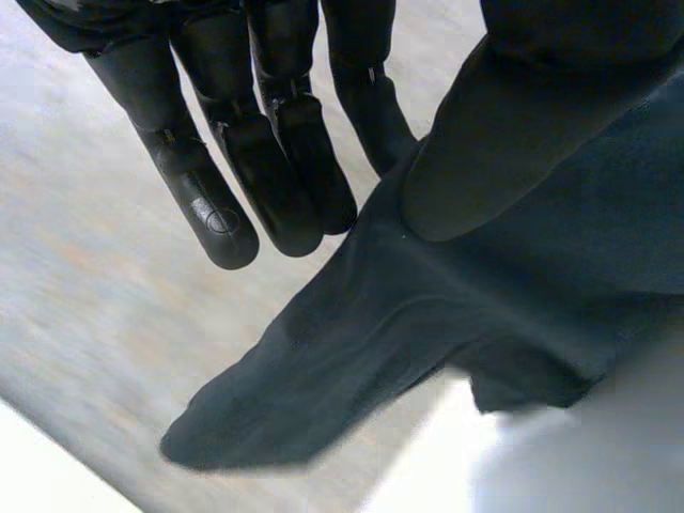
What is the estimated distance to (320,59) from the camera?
676 mm

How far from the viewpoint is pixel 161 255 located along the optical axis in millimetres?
639

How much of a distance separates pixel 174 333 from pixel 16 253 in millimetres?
270

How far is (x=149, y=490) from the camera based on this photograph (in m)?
0.613

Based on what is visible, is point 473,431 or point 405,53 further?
point 405,53

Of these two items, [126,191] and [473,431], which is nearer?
[473,431]

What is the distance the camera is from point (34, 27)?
66.1 centimetres

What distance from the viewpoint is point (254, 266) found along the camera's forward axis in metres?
0.645

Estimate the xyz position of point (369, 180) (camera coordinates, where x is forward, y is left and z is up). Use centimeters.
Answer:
(66.3, -4.1, 12.6)

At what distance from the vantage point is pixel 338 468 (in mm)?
627

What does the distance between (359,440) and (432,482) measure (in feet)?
0.502

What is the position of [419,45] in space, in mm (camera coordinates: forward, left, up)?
(683, -125, 352)

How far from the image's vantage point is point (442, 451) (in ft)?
1.732

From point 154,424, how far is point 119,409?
57mm

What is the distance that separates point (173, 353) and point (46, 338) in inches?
7.51

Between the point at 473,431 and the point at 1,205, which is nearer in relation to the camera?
the point at 473,431

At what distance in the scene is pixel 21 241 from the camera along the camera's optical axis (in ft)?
2.073

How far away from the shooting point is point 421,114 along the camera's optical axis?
2.214 ft

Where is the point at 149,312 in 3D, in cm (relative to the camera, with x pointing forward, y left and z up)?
(63.2, 29.3, -8.0)

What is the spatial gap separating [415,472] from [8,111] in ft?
2.651

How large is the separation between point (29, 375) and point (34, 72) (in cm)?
46.8
